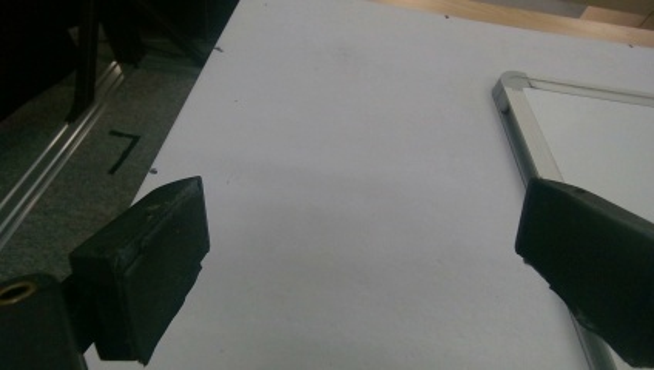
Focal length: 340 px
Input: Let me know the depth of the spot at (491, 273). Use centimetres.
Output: about 16.2 centimetres
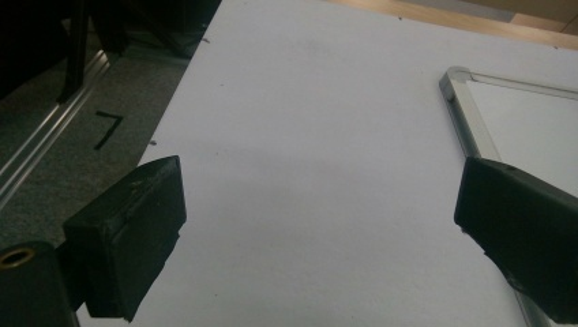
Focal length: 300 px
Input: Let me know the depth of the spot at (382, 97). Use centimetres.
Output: about 24.3 centimetres
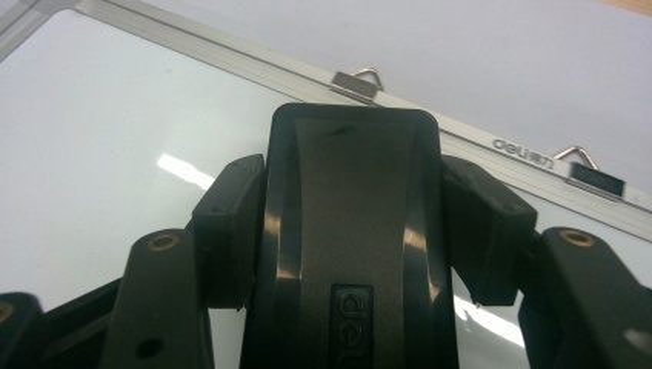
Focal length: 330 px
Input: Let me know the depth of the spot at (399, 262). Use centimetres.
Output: about 7.9 centimetres
